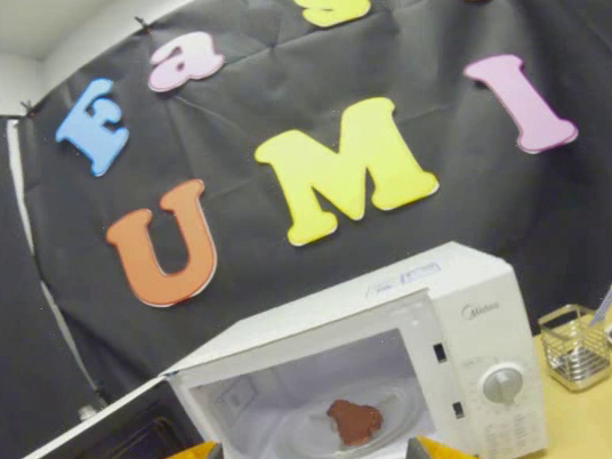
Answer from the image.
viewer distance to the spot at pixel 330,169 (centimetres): 82.1
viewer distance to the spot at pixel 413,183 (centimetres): 77.1
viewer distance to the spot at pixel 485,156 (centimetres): 72.3
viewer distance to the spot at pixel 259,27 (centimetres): 89.7
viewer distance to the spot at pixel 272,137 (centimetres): 86.1
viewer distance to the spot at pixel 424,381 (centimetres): 33.9
